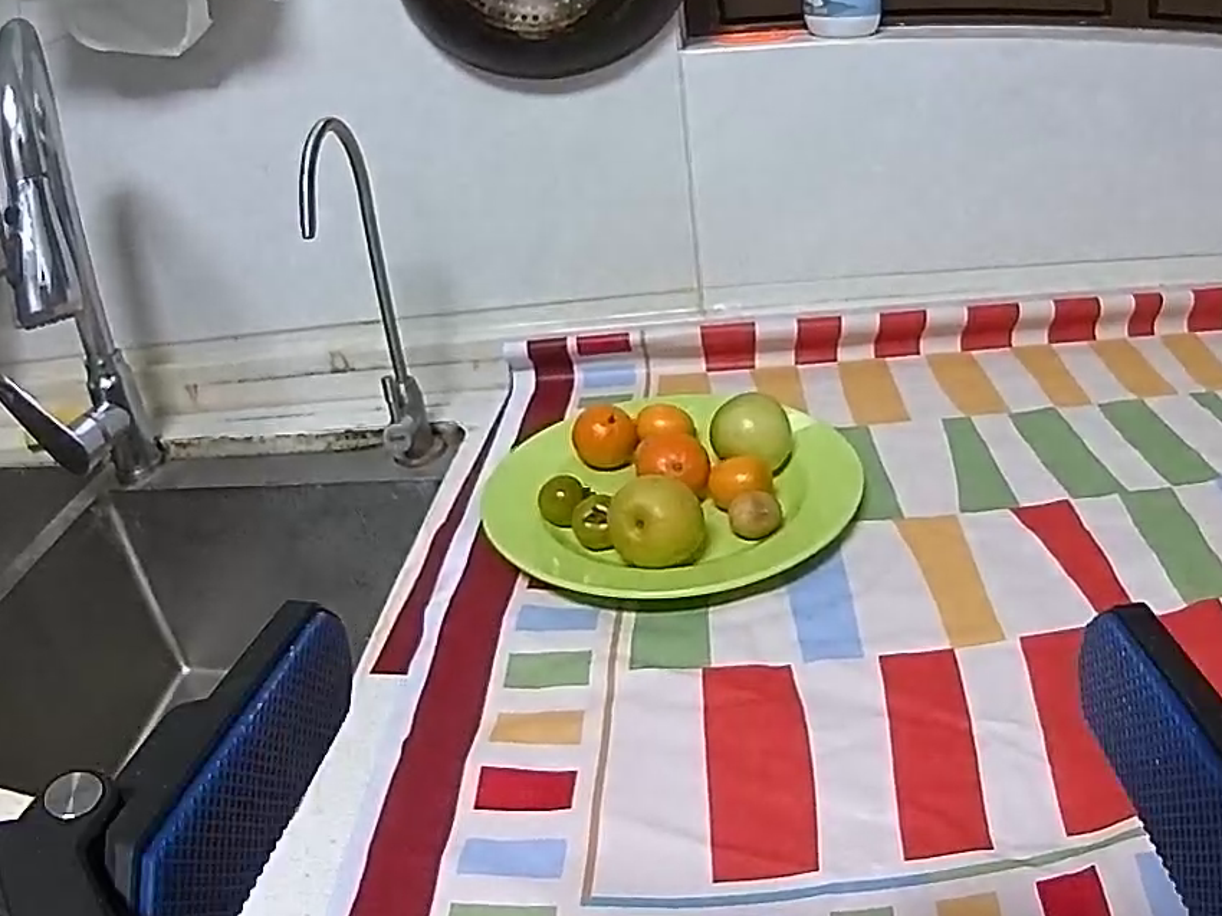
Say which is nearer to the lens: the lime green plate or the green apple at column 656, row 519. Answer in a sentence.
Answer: The green apple is closer to the camera.
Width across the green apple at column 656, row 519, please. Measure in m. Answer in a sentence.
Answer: I'd say 0.047m.
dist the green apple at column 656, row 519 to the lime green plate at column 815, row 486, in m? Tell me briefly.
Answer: approx 0.113m
